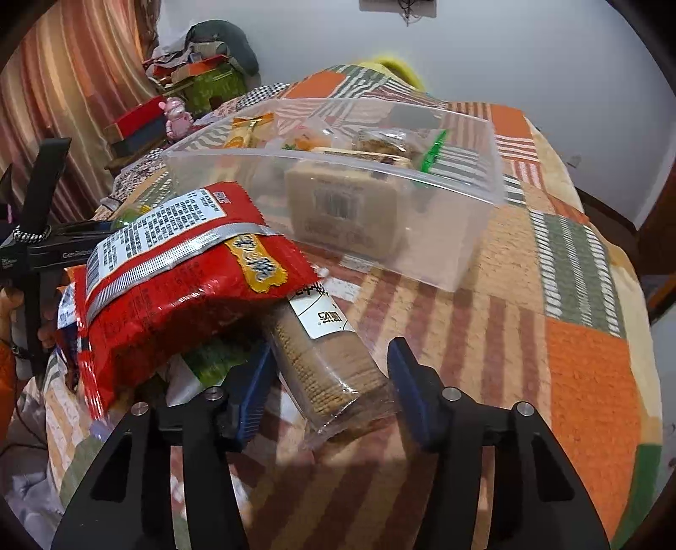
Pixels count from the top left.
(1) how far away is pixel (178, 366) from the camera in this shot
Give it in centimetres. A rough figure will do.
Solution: about 10 centimeters
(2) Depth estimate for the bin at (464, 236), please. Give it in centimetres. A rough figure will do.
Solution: about 11 centimeters
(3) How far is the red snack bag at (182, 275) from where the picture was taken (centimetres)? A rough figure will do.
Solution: about 9 centimeters
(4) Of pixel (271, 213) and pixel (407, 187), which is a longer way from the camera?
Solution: pixel (271, 213)
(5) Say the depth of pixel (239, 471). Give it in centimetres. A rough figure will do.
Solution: about 8 centimeters
